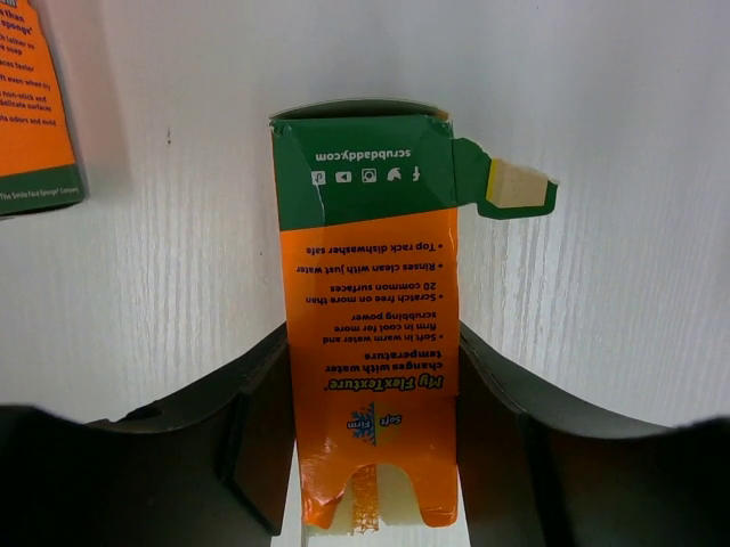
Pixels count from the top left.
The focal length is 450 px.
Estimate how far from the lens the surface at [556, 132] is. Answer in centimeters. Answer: 17.4 centimeters from the camera.
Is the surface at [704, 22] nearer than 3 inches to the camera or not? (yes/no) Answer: no
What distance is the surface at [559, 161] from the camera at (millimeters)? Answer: The depth is 176 millimeters.
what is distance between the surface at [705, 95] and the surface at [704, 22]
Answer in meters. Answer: They're about 0.026 meters apart.
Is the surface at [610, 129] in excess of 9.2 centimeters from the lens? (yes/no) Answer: yes
